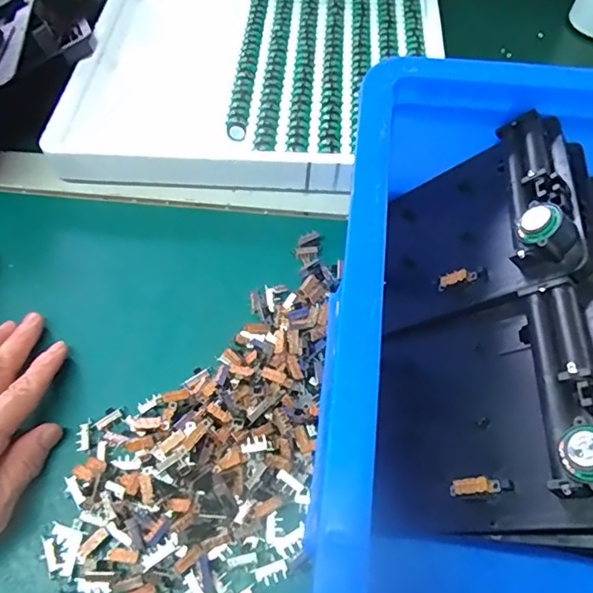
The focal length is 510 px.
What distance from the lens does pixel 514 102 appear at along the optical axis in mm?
299

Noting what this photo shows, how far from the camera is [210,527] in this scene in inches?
10.90

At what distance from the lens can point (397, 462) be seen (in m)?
0.272

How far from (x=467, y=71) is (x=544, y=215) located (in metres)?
0.101

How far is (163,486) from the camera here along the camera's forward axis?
0.284m

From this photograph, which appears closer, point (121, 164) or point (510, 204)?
point (510, 204)

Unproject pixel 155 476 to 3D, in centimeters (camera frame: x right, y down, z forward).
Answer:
(-7.9, 10.1, 28.5)

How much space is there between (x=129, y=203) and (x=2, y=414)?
0.619ft

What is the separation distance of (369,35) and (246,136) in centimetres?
17.3

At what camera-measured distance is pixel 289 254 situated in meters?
0.372

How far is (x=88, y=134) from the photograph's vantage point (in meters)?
0.436

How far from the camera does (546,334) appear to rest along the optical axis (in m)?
0.240

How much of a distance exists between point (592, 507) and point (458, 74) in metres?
0.227

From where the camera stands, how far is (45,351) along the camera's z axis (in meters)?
0.323

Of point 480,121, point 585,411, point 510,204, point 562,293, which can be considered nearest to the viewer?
point 585,411

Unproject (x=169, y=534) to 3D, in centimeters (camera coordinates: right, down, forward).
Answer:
(-6.8, 12.8, 27.4)

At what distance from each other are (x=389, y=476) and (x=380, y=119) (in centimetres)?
18.9

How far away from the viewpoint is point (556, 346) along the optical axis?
0.768 ft

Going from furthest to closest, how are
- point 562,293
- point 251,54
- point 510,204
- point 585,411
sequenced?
point 251,54
point 510,204
point 562,293
point 585,411

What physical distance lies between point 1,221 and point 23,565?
0.251 metres

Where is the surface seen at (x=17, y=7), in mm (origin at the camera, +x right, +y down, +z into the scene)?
(-242, -251, 434)

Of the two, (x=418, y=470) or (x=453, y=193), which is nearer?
(x=418, y=470)

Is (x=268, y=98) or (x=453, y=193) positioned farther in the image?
(x=268, y=98)
